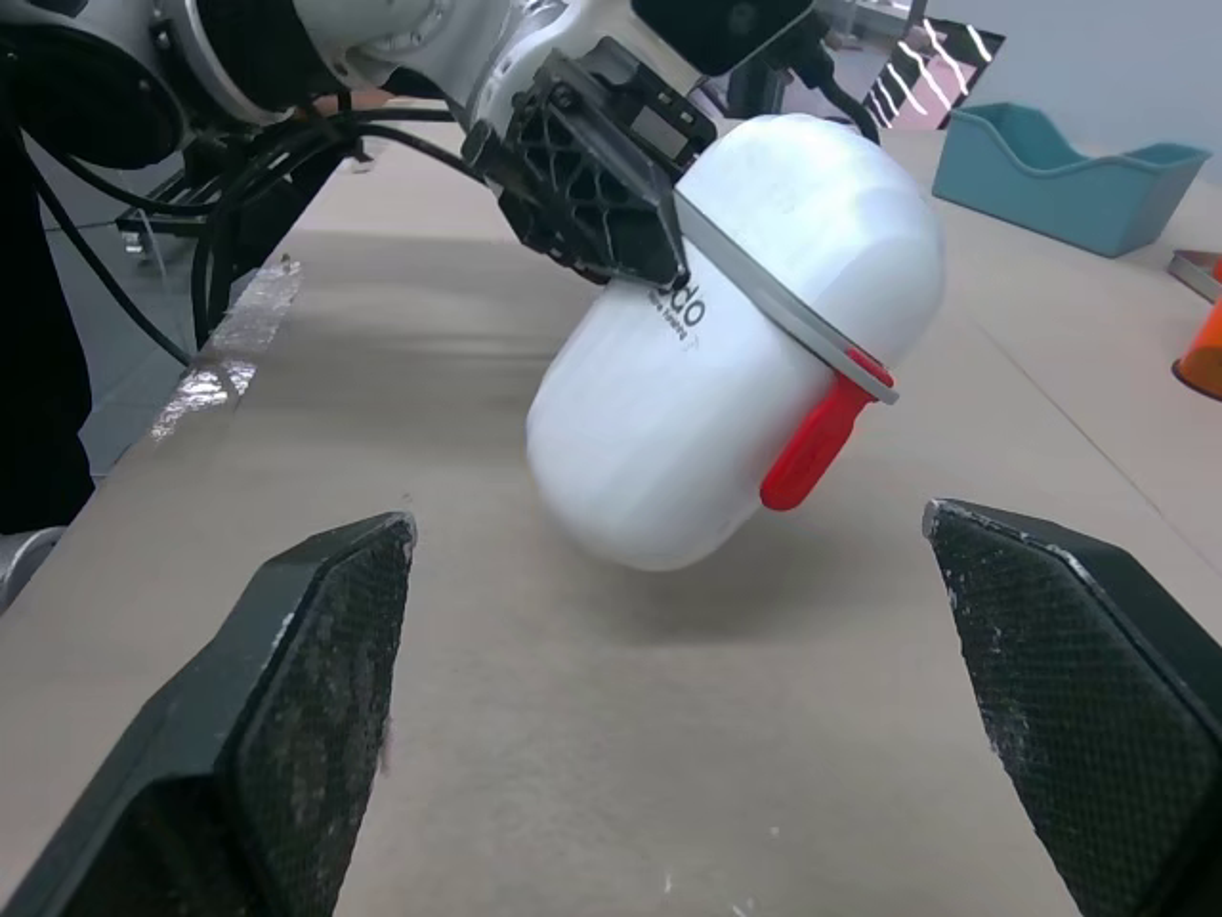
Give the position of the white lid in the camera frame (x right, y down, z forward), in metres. (0.042, -0.048, 0.147)
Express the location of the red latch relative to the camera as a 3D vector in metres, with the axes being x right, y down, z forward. (0.043, -0.006, 0.152)
